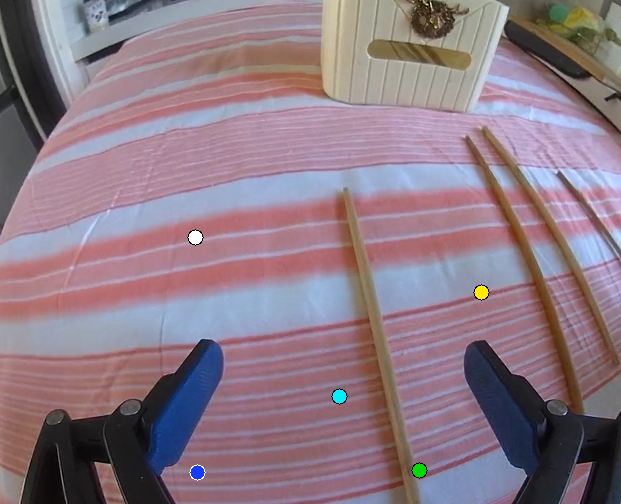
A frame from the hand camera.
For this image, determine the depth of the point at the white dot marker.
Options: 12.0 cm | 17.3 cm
17.3 cm
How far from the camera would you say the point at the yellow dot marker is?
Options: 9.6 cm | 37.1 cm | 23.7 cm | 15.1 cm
15.1 cm
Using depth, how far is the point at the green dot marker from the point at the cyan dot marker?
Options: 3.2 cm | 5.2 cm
5.2 cm
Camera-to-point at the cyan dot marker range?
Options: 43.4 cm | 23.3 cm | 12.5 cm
12.5 cm
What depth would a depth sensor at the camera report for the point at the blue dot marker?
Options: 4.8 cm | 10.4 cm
10.4 cm
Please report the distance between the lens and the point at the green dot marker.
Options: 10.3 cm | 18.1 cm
10.3 cm
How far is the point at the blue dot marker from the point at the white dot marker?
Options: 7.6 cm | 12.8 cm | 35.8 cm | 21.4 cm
12.8 cm
